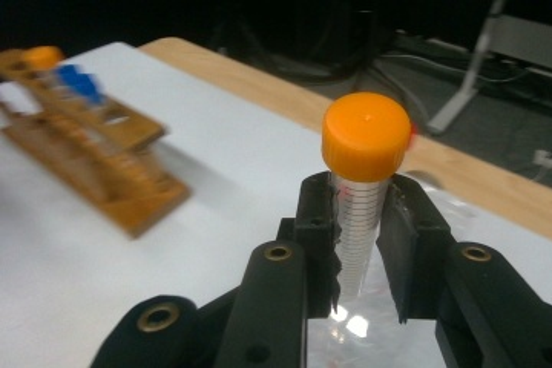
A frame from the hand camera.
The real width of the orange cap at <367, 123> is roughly 17 mm.
